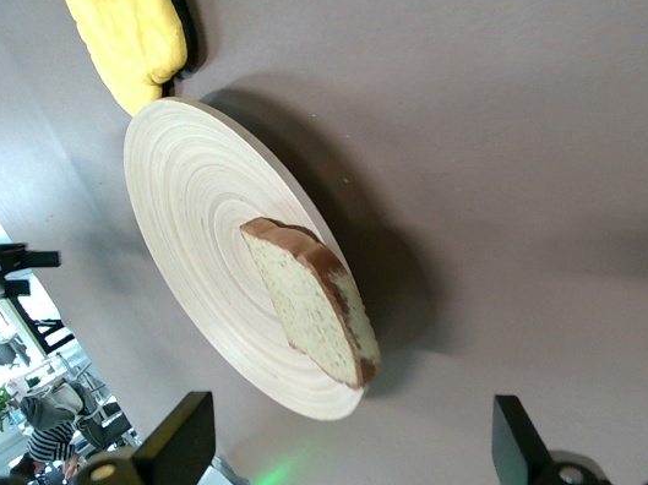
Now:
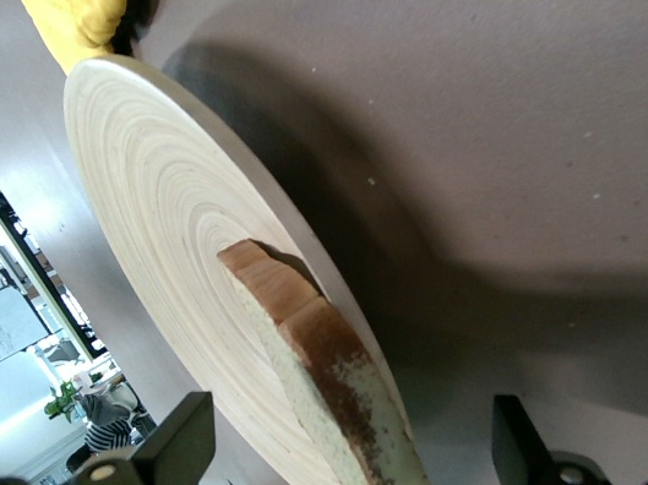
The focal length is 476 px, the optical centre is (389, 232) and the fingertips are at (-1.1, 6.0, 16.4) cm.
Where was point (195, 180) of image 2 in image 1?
[222, 177]
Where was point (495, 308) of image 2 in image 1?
[414, 252]
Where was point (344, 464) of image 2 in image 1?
[329, 340]
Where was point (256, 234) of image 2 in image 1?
[266, 213]
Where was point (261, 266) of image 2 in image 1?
[276, 231]
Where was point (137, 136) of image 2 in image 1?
[182, 147]
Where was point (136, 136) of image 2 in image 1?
[181, 147]
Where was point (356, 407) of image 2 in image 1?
[340, 295]
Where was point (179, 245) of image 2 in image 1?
[198, 225]
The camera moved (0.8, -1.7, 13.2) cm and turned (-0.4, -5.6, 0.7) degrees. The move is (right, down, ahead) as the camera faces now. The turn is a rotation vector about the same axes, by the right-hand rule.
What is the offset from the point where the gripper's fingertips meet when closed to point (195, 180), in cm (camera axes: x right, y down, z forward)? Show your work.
Match in image 1: (222, 177)
Lens distortion: small
Corrected for the turn = (222, 177) rotated by (0.4, 5.6, -0.7) degrees = (272, 177)
Parallax in x = 272 - 195 = 77 px
Pixels from centre = 272 - 389 = -117 px
Depth = (focal length × move right - pixels from centre × move ahead) / parallax = (476 × 0.8 - (-117) × 13.2) / 77 = (380.8 - (-1544.4)) / 77 = 1925.2 / 77 = 25.0 cm
Right of the camera = (x - centre x) × depth / focal length = (195 - 389) × 25.0 / 476 = -10.2 cm
Down from the camera = (y - centre y) × depth / focal length = (180 - 232) × 25.0 / 476 = -2.7 cm
Offset = (right, down, depth) - fingertips = (-10.2, -2.7, 25.0) - (-1.1, 6.0, 16.4) = (-9.1, -8.7, 8.6) cm
Between the fingers? no
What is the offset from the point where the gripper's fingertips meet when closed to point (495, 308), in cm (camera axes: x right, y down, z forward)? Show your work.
Match in image 1: (414, 252)
Lens distortion: small
Corrected for the turn = (414, 252) rotated by (0.4, 5.6, -0.7) degrees = (461, 248)
Parallax in y = 248 - 308 = -60 px
Pixels from centre = 248 - 232 = 16 px
Depth = (focal length × move down - pixels from centre × move ahead) / parallax = (476 × (-1.7) - 16 × 13.2) / (-60) = (-809.2 - 211.2) / (-60) = -1020.4 / (-60) = 17.0 cm
Right of the camera = (x - centre x) × depth / focal length = (495 - 389) × 17.0 / 476 = 3.8 cm
Down from the camera = (y - centre y) × depth / focal length = (308 - 232) × 17.0 / 476 = 2.7 cm
Offset = (right, down, depth) - fingertips = (3.8, 2.7, 17.0) - (-1.1, 6.0, 16.4) = (4.9, -3.3, 0.6) cm
Between the fingers? no
